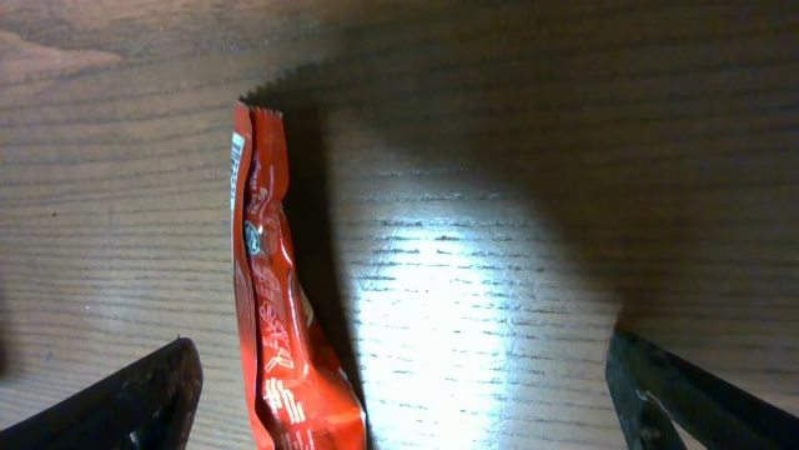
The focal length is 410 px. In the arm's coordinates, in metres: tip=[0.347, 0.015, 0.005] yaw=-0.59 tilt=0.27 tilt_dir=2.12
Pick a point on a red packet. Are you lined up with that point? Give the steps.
Red packet: pixel (303, 406)
Spot straight below the gripper: (410, 330)
Gap right in the image ≈ -0.026 m
Gap up in the image ≈ -0.019 m
Image right, in the arm's axes = (cos(yaw), sin(yaw)) = (cos(-0.59), sin(-0.59)) = (0.831, -0.556)
Image up, in the arm's axes = (-sin(yaw), cos(yaw)) = (0.556, 0.831)
Move = gap right × image right + gap up × image up = -0.026 × (0.831, -0.556) + (-0.019) × (0.556, 0.831) = (-0.032, -0.001) m
New position = tip + move = (0.347, 0.015) + (-0.032, -0.001) = (0.315, 0.014) m
Distance to move = √((-0.032)² + (-0.001)²) = 0.032 m
Lined up (within 0.02 m)? 0.032 ≥ 0.02, so no
